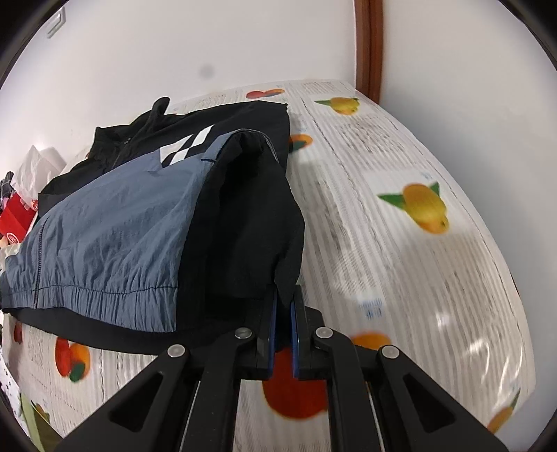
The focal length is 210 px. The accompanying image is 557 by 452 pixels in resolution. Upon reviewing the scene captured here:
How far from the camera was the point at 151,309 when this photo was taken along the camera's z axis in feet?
0.30

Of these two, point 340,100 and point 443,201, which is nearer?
point 443,201

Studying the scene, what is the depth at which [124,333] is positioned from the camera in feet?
0.34

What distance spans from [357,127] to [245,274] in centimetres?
23.2

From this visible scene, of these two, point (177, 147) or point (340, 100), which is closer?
point (177, 147)

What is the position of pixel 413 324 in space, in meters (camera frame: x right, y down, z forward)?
(0.082, 0.056, 0.109)

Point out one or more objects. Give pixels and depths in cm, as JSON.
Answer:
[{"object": "jacket", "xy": [115, 222], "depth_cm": 13.1}]

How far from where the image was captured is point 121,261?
0.11 m

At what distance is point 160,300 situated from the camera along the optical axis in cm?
8.9

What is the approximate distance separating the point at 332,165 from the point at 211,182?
12.9 cm

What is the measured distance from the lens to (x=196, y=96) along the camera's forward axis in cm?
41.2

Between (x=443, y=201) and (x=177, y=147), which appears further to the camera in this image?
(x=177, y=147)

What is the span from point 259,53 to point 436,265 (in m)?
0.51

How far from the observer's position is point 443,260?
12.9 centimetres

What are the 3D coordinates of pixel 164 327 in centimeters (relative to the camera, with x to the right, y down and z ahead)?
(-5.8, 4.5, 8.8)

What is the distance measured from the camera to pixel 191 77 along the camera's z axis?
37.0 cm

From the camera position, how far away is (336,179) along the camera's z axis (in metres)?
0.18

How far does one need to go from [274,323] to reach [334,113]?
0.29 metres
